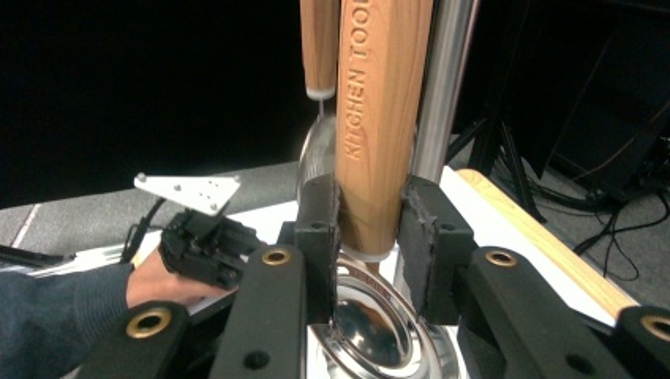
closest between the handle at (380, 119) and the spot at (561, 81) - the handle at (380, 119)
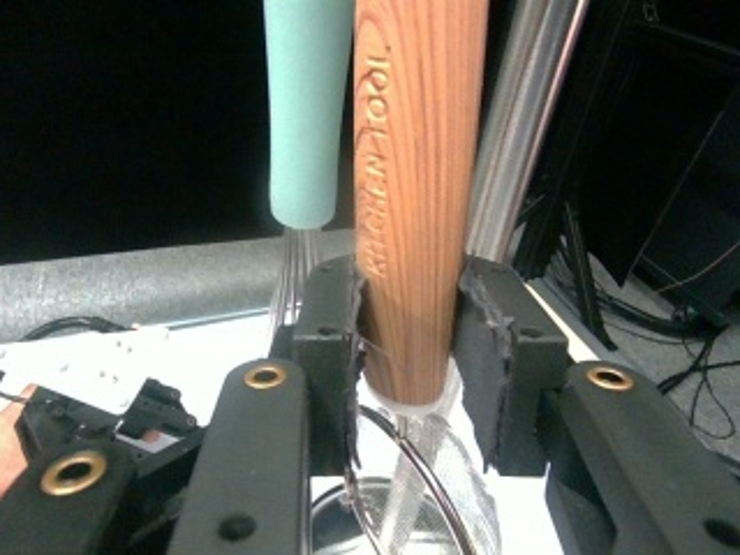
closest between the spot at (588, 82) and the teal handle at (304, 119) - the teal handle at (304, 119)
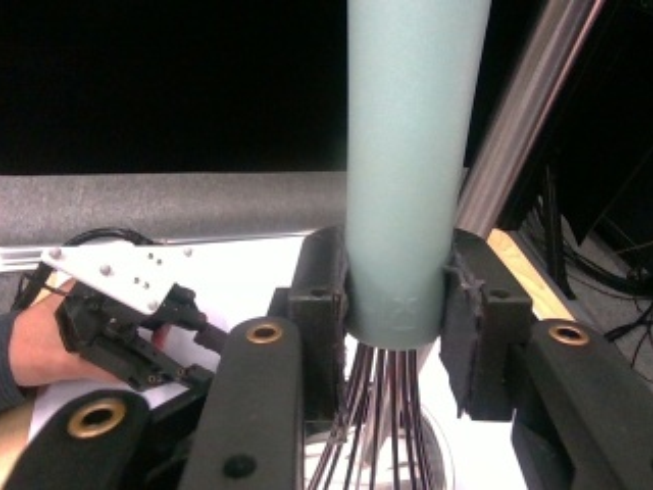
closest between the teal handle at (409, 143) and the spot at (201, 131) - the teal handle at (409, 143)
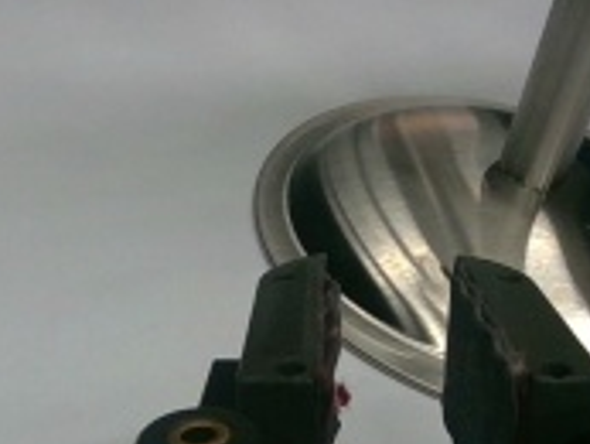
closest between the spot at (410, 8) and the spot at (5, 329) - the spot at (5, 329)
